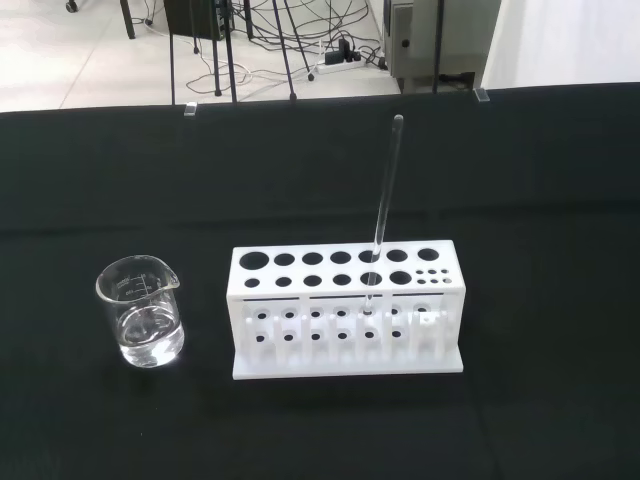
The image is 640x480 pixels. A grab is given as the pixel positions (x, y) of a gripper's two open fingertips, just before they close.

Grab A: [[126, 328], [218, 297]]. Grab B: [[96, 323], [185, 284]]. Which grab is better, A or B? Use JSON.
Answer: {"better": "B", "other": "finger_hits_object"}

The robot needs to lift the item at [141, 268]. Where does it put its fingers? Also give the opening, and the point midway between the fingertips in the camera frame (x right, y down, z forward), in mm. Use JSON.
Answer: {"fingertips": [[93, 313], [186, 284]], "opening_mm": 90, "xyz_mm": [-178, 57, 603]}

